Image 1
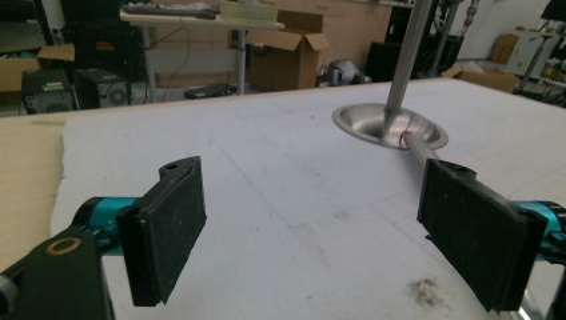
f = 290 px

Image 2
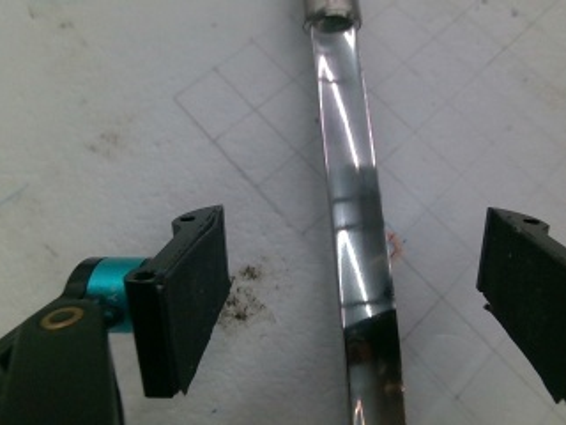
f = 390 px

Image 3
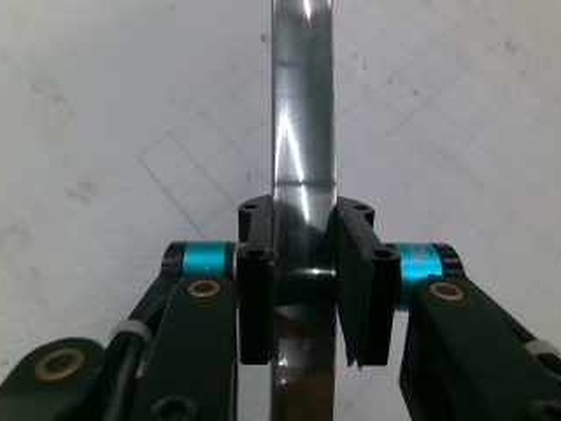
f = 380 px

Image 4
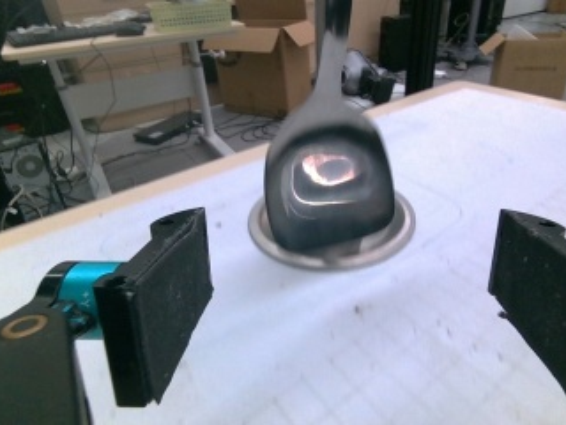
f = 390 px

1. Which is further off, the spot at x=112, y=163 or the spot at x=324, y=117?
the spot at x=112, y=163
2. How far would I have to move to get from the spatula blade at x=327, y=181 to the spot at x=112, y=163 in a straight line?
2.003 meters
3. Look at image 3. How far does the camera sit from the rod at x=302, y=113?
0.099 meters
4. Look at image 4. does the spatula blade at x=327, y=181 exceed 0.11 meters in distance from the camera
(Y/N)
Y
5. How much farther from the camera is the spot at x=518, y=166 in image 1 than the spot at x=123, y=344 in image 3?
0.254 meters
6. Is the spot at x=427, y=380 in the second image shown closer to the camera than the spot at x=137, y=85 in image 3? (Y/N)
Y
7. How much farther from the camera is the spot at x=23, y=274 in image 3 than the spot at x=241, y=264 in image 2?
0.025 meters
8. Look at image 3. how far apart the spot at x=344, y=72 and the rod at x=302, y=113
0.126 meters
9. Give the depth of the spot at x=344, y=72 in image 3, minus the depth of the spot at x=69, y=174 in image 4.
-1.698 meters
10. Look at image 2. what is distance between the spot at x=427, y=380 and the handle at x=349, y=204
0.062 meters
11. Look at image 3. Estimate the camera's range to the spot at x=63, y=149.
0.178 meters
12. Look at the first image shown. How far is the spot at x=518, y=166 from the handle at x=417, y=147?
0.126 meters
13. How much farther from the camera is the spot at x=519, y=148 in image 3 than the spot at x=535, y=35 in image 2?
0.047 meters
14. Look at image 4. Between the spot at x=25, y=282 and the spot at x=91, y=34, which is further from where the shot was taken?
the spot at x=91, y=34
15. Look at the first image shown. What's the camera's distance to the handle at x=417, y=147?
0.294 meters
